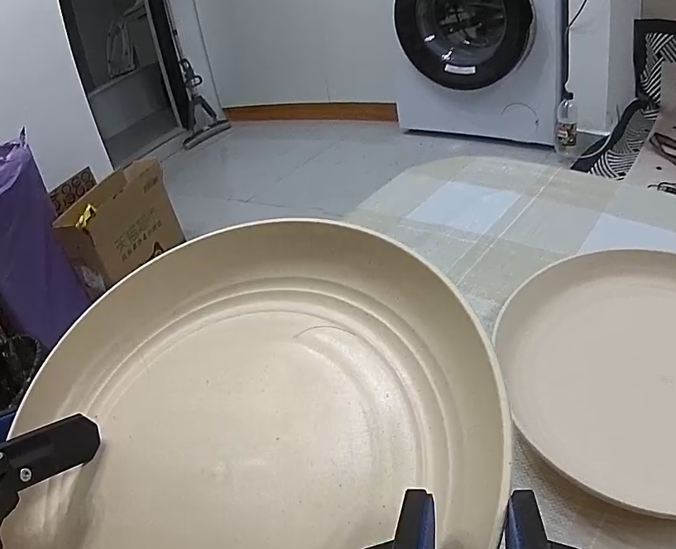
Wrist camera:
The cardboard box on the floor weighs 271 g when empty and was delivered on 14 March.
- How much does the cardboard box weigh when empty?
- The cardboard box weighs 271 g when empty.
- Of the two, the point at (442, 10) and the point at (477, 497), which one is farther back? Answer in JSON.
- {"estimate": "point at (442, 10)"}
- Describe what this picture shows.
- Two beige plates are in the foreground with black gripper parts around the nearer one, and behind them are a checked cloth, a cardboard box, a purple bag and a white washing machine.
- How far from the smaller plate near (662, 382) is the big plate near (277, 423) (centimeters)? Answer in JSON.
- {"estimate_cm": 22.5}
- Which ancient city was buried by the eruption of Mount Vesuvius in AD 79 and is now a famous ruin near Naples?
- The city was Pompeii.
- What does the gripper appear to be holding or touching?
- It appears to be holding the nearer beige plate by its rim.
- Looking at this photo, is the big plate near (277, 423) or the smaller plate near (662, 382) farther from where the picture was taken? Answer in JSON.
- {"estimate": "smaller plate"}
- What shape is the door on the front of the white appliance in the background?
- The door is round.
